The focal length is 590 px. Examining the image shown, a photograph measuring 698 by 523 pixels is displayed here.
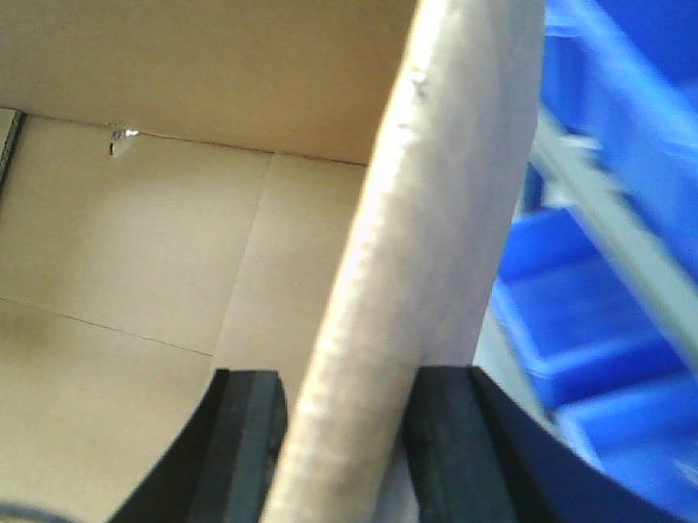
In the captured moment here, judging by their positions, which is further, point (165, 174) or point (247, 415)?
point (165, 174)

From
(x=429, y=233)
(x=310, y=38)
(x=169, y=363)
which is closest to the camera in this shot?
(x=429, y=233)

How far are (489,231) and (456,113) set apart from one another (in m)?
0.060

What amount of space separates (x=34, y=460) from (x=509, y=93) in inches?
13.33

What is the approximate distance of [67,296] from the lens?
374 mm

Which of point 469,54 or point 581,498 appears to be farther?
point 469,54

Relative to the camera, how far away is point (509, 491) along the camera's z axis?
0.080m

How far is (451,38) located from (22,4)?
23.9 cm

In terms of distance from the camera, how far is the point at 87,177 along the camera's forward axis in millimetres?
391

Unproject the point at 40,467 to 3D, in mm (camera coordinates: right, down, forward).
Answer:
(-175, 117, 343)

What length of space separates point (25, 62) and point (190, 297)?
0.154 metres

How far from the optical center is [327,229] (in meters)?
0.336

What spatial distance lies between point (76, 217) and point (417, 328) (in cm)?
34.7

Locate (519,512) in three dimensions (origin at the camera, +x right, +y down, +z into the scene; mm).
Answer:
(21, 31, 76)

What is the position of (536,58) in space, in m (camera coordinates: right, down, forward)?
(0.051, -0.056, 0.163)

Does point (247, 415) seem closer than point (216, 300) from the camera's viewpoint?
Yes

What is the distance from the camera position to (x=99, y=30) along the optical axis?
0.266 m

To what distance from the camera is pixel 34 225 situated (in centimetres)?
39.4

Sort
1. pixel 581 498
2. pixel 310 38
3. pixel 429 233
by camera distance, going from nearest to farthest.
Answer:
pixel 581 498 → pixel 429 233 → pixel 310 38

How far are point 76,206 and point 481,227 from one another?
12.95 inches

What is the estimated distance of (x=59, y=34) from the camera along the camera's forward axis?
0.277 m

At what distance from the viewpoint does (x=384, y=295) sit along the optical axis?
0.084m

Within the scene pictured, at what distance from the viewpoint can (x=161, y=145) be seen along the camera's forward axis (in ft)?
1.249
